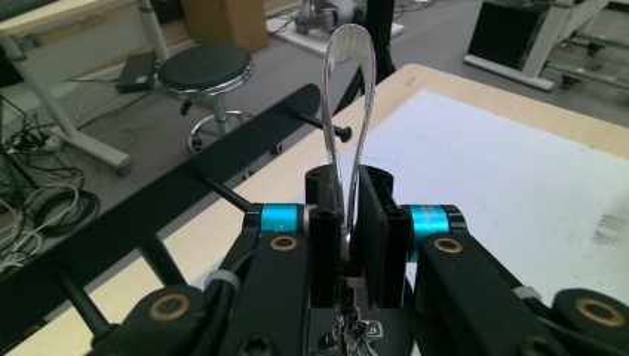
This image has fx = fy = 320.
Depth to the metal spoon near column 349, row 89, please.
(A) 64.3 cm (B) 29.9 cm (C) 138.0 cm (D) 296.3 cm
C
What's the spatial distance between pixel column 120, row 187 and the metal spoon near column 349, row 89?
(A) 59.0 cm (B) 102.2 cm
B
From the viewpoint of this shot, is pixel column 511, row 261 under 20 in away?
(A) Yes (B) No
A
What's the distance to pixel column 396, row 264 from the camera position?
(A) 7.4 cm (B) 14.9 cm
A
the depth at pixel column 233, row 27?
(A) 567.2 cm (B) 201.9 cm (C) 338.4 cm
B
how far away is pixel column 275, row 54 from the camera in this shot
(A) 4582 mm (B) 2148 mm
B
